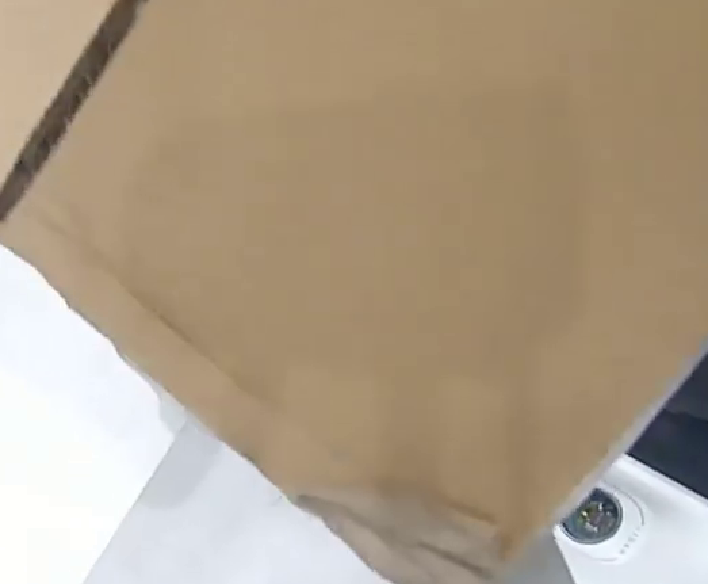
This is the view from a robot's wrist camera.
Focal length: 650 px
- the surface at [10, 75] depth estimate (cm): 13.8
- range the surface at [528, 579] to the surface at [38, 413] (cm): 25.2
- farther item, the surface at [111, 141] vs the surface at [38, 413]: surface at [38, 413]
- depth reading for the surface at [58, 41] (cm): 14.0
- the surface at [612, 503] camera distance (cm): 57.4
